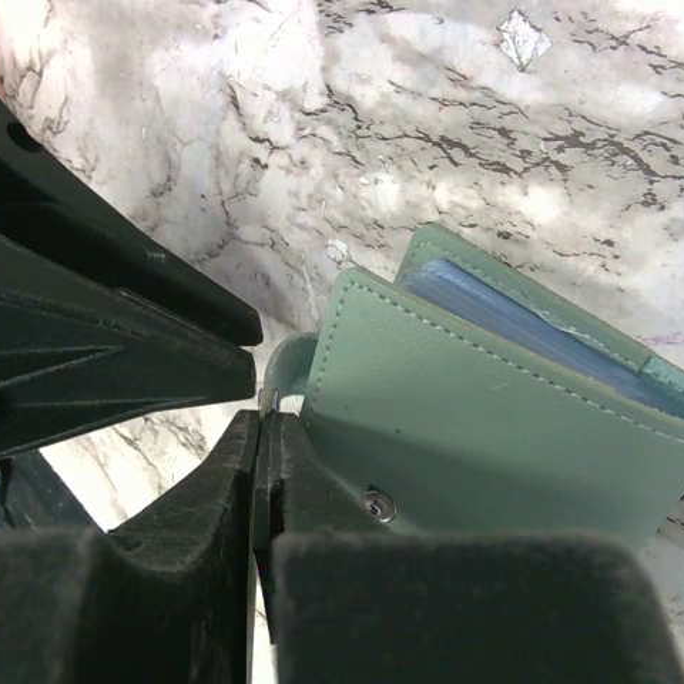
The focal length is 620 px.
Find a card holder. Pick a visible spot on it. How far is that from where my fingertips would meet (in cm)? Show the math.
Where the fingertips would meet: pixel (267, 422), depth ~ 14.9 cm
Card holder: pixel (502, 448), depth ~ 12.0 cm
Ahead = object depth - fingertip depth = 12.0 - 14.9 = -2.9 cm
Right of the fingertips ~ 4.7 cm
Down from the fingertips ~ 0.2 cm
Total distance = sqrt(ahead**2 + right**2 + down**2) = sqrt((-2.9)**2 + 4.7**2 + 0.2**2) = 5.5 cm
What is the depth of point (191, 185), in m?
0.212
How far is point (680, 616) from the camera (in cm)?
12.7
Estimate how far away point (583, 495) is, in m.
0.115
